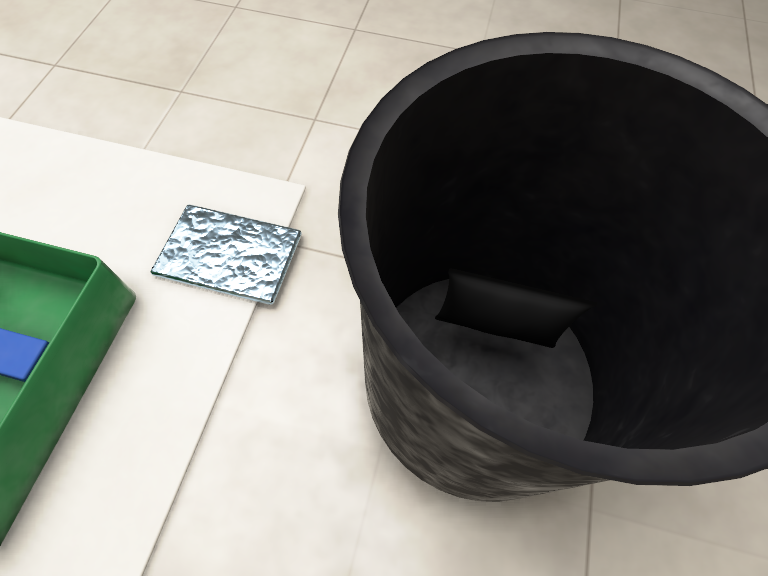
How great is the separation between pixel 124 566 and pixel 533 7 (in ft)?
4.515

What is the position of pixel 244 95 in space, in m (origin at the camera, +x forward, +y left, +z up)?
(1.014, 0.297, 0.410)

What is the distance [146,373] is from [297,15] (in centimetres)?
89.5

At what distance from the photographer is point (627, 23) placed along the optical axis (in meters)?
1.147

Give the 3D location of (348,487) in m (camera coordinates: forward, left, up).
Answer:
(0.672, 0.050, -0.281)

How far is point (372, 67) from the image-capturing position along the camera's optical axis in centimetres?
106.1

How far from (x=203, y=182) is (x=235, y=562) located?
0.639m

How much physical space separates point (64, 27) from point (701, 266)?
135.9cm

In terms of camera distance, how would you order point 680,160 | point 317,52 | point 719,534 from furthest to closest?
point 317,52, point 719,534, point 680,160

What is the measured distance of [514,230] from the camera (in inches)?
26.88

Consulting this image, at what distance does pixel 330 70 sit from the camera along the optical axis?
1054 mm

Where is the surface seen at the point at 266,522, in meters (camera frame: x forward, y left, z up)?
(0.650, 0.160, -0.320)

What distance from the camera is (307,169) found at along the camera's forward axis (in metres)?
0.927

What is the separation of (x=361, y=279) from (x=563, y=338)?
1.801ft

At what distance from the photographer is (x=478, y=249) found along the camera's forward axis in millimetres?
736

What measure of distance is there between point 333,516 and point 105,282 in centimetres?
47.0

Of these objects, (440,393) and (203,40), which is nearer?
(440,393)

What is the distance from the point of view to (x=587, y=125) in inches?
19.56

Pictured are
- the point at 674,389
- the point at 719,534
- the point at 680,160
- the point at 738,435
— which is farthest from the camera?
the point at 719,534

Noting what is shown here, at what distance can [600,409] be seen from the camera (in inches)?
27.01

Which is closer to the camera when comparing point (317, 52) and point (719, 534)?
point (719, 534)

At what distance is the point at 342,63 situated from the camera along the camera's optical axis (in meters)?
1.065
